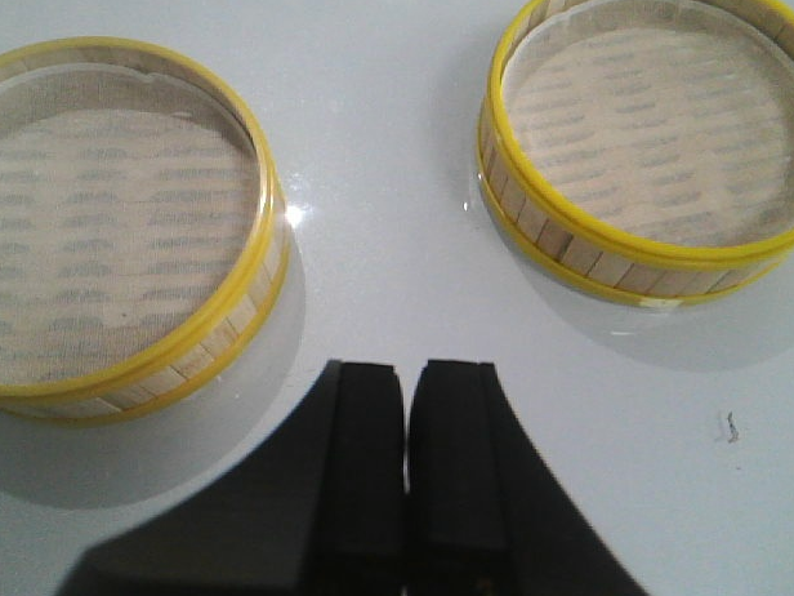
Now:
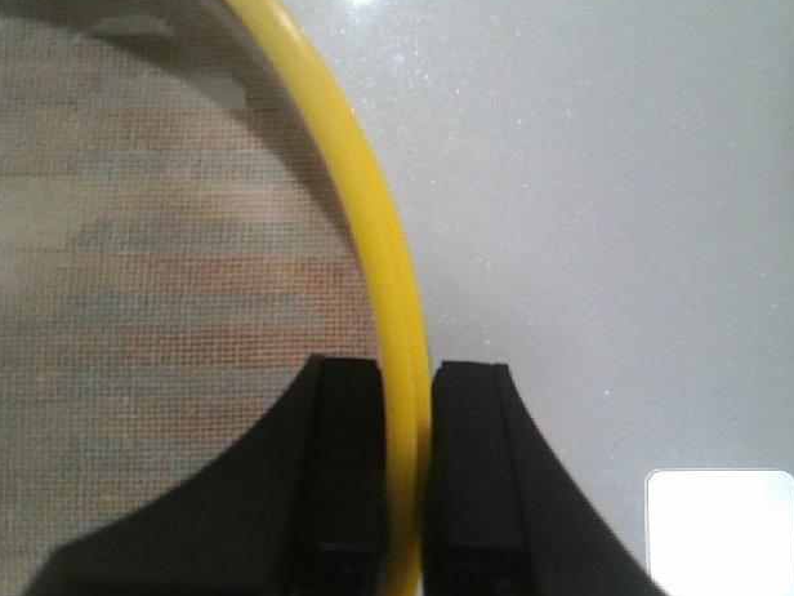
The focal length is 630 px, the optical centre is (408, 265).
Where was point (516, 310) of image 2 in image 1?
[324, 207]
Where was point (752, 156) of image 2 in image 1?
[407, 149]
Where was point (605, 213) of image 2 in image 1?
[355, 171]
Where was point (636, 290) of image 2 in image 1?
[369, 196]
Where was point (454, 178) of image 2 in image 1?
[297, 164]
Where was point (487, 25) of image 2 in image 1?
[306, 114]
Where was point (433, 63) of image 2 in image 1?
[287, 128]
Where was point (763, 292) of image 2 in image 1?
[416, 192]
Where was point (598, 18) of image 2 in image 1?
[347, 110]
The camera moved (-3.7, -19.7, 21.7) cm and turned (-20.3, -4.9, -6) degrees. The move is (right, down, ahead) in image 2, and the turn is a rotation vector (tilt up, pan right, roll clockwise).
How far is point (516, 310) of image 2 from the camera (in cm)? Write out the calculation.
Match in image 1: (324, 207)
Lens distortion: small
With the camera's turn undone = (324, 207) rotated by (20.3, 4.9, 6) degrees = (393, -41)
Disparity in y = -41 - 310 = -351 px
Pixels from centre = -41 - 265 = -306 px
Depth = (focal length * move down - pixels from centre * move ahead) / disparity = (630 * (-19.7) - (-306) * 21.7) / (-351) = (-12411 - (-6640.2)) / (-351) = -5770.8 / (-351) = 16.4 cm
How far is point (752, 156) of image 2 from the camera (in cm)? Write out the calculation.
Match in image 1: (407, 149)
Lens distortion: small
With the camera's turn undone = (407, 149) rotated by (20.3, 4.9, 6) degrees = (492, -107)
Disparity in y = -107 - 156 = -263 px
Pixels from centre = -107 - 265 = -372 px
Depth = (focal length * move down - pixels from centre * move ahead) / disparity = (630 * (-19.7) - (-372) * 21.7) / (-263) = (-12411 - (-8072.4)) / (-263) = -4338.6 / (-263) = 16.5 cm
